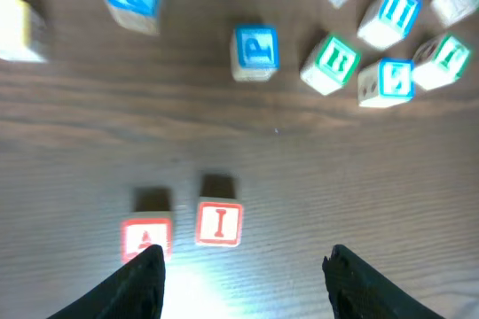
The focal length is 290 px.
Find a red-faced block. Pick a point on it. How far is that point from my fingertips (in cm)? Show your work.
Where the fingertips would meet: at (241, 261), depth ~ 9.5 cm
Red-faced block: at (221, 212), depth ~ 20.1 cm
Forward = object depth - fingertip depth = 20.1 - 9.5 = 10.6 cm
Right of the fingertips ~ -1.5 cm
Down from the fingertips ~ 0.3 cm
Total distance = sqrt(forward**2 + right**2 + down**2) = sqrt(10.6**2 + (-1.5)**2 + 0.3**2) = 10.7 cm
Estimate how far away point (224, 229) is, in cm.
20.2
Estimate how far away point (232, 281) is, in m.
0.233
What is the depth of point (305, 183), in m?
0.245
